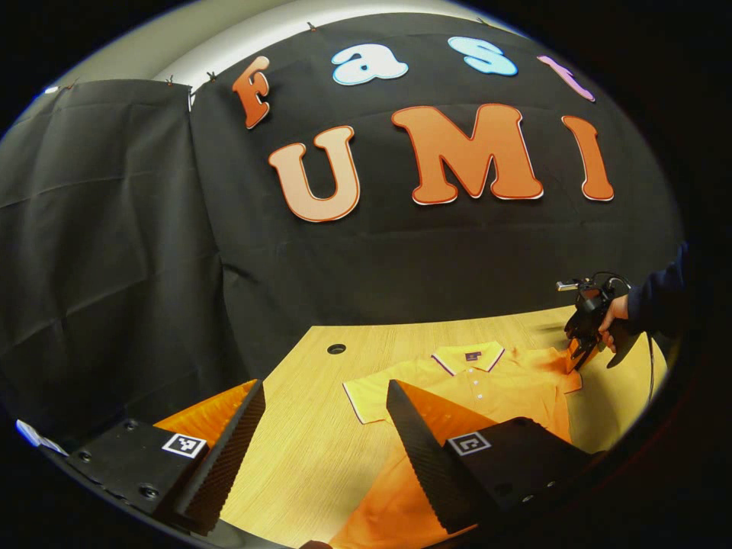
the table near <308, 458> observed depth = 295 millimeters
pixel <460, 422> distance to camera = 92 millimeters
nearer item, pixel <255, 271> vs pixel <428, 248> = pixel <428, 248>
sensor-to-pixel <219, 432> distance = 70 millimeters
